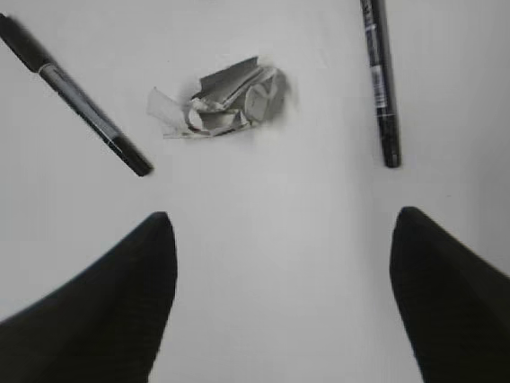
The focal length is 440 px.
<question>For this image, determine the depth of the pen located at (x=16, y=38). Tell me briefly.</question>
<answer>Roughly 269 mm from the viewpoint.</answer>
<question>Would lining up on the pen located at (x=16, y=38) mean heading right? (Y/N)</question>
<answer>N</answer>
